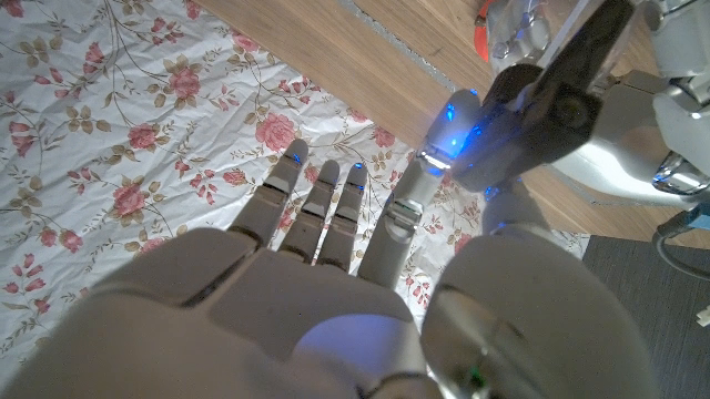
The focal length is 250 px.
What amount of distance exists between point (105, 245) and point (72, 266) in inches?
2.39

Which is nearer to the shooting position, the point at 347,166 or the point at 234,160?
the point at 234,160

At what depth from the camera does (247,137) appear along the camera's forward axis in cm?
53.7

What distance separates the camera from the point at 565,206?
611mm

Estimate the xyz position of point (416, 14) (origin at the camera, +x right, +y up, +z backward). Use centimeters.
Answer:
(7.3, 22.6, -31.4)

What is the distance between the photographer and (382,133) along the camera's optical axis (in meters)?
0.641

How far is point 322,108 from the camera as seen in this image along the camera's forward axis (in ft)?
1.931

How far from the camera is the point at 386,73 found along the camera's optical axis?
44.0cm

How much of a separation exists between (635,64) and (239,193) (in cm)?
62.2

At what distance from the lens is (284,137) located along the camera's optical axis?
22.17 inches

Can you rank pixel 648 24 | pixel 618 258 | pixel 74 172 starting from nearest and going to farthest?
pixel 648 24, pixel 74 172, pixel 618 258

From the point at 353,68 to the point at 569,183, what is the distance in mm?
488

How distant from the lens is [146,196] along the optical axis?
0.483m

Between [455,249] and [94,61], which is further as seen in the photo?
[455,249]

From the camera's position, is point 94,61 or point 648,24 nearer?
point 648,24

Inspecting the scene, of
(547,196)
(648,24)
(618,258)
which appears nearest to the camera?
(648,24)

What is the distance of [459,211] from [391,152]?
25.0cm

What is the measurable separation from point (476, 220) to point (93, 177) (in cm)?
87.2

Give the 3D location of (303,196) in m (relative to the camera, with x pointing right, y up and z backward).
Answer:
(-0.129, 0.025, -0.577)

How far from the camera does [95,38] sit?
1.504ft

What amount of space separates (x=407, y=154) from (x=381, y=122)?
11.0cm

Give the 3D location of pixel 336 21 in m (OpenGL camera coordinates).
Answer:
(-0.034, 0.264, -0.380)

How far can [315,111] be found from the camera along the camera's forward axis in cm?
58.3
